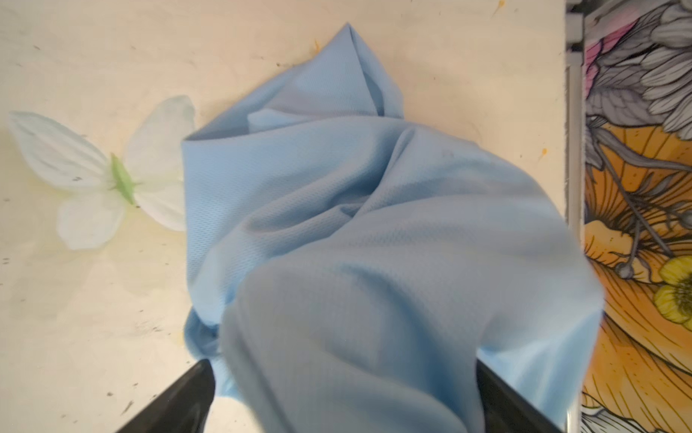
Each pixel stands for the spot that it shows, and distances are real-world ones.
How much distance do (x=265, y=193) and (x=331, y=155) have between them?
0.042 m

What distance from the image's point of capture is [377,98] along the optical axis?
154 millimetres

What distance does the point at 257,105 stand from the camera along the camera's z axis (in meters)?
0.159

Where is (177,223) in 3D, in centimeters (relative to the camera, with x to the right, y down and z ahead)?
(-11.3, 0.5, 16.6)

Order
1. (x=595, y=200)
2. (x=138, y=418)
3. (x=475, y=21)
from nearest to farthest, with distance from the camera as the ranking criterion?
(x=138, y=418) → (x=475, y=21) → (x=595, y=200)

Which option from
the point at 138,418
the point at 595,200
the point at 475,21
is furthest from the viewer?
the point at 595,200

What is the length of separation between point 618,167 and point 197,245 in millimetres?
370

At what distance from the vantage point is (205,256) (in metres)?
0.143

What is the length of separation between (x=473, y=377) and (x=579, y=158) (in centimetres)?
31.2

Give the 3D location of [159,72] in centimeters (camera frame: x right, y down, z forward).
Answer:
(-11.9, -8.6, 16.1)

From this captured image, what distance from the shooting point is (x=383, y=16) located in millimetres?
186

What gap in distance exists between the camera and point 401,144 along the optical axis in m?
0.130

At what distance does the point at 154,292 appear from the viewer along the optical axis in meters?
0.164

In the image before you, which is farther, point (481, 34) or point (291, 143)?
point (481, 34)

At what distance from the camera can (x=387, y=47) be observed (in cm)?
18.8

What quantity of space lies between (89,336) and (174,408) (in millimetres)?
154

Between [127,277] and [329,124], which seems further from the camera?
[127,277]

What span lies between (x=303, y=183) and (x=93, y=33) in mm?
157

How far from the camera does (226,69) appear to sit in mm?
168

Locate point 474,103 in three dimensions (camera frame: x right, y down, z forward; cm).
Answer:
(9.9, -8.1, 20.2)

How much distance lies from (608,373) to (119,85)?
1.603 ft

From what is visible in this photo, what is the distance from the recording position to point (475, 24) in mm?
199
